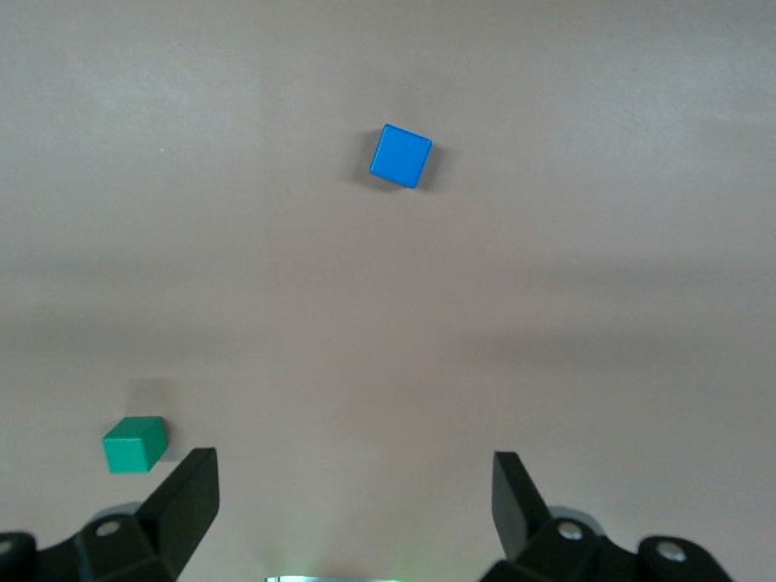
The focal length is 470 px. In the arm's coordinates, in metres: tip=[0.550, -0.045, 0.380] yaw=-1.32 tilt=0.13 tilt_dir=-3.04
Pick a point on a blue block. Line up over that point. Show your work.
Blue block: at (400, 157)
Going straight down, the gripper lands at: (384, 263)
Offset right in the picture ≈ 0.018 m
Offset up in the picture ≈ 0.116 m
Picture right, in the arm's axes = (cos(yaw), sin(yaw)) = (cos(-1.32), sin(-1.32)) = (0.248, -0.969)
Picture up, in the arm's axes = (-sin(yaw), cos(yaw)) = (0.969, 0.248)
Move = offset right * picture right + offset up * picture up = 0.018 * (0.248, -0.969) + 0.116 * (0.969, 0.248) = (0.117, 0.011) m
Target = tip + move = (0.550, -0.045) + (0.117, 0.011) = (0.667, -0.034) m
Distance to move = sqrt(0.117^2 + 0.011^2) = 0.118 m
Already lined up (within 0.02 m)? 0.118 >= 0.02, so no
